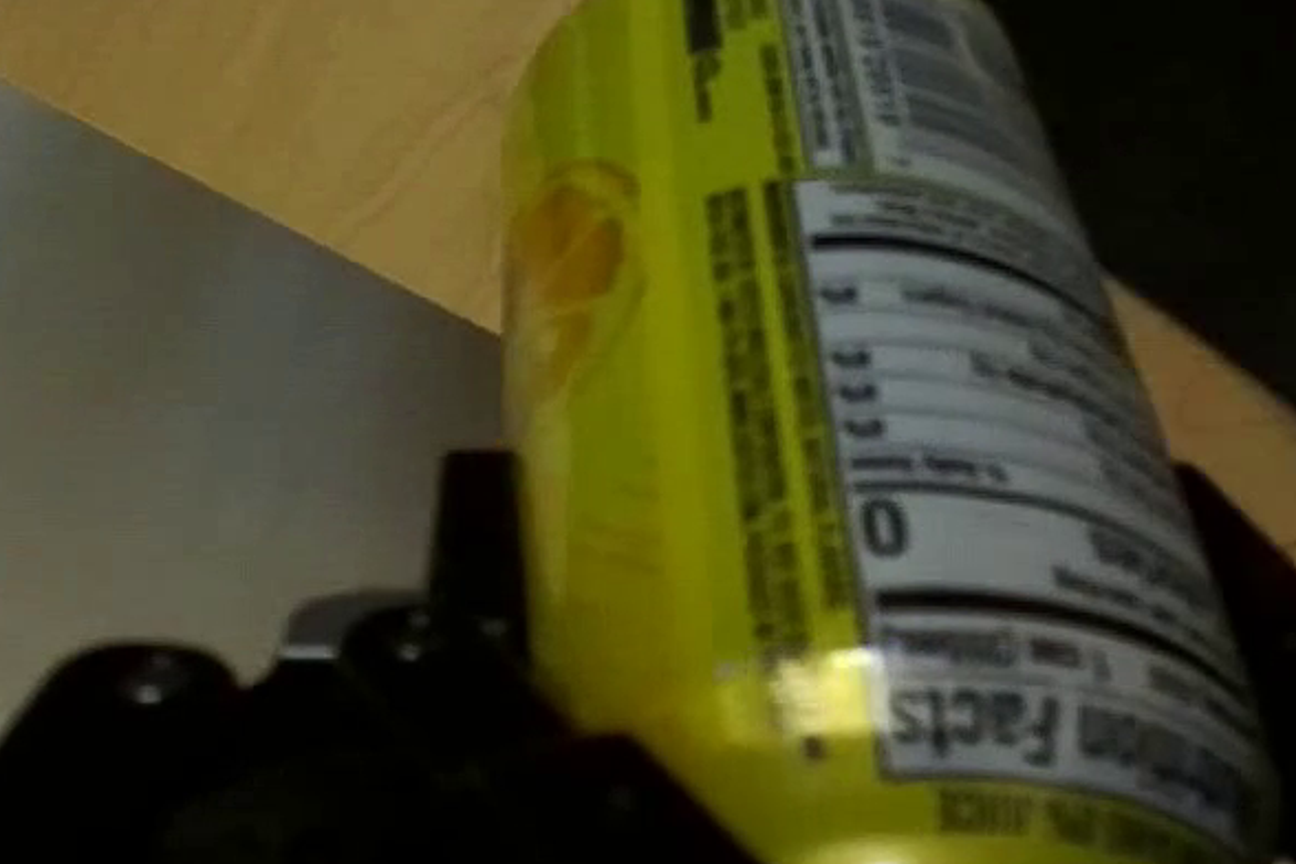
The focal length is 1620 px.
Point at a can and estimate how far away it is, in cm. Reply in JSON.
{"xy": [873, 600], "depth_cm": 11.8}
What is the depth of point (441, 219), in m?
0.443
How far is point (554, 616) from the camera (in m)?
0.131
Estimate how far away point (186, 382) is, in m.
0.854
